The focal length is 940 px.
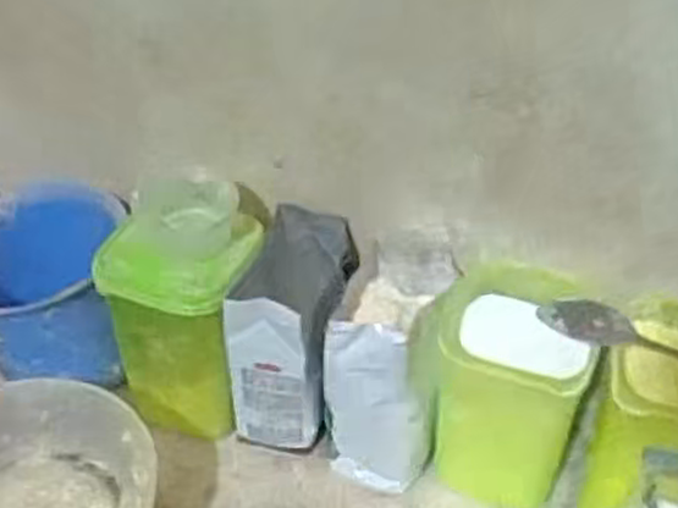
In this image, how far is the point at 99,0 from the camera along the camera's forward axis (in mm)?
594

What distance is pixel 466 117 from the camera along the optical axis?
0.580 meters

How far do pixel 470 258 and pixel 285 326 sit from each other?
136 mm

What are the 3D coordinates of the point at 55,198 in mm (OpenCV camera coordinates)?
(-221, -43, 738)

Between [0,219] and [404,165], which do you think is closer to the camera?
[404,165]

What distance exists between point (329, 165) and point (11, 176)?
271 millimetres

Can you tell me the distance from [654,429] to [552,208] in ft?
0.492

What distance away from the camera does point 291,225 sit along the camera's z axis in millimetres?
669

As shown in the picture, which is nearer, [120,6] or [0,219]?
[120,6]

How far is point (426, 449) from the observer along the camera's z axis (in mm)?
659

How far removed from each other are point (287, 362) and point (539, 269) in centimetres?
17.8

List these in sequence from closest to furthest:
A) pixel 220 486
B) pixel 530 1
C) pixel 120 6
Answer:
pixel 530 1, pixel 120 6, pixel 220 486

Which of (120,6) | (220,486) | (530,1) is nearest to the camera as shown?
(530,1)

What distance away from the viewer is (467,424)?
1.989 feet

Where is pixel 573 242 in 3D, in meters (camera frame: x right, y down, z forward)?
(0.151, -0.007, 0.602)

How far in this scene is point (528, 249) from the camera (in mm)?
618

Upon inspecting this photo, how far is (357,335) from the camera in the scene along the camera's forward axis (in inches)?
23.20

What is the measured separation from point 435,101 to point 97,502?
0.337m

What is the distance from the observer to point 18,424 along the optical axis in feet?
2.092

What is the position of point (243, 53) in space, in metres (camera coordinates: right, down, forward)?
(-0.061, -0.128, 0.601)

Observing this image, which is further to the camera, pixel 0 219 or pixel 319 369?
pixel 0 219

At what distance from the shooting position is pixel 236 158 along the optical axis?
647 mm

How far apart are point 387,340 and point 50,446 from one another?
0.247 meters
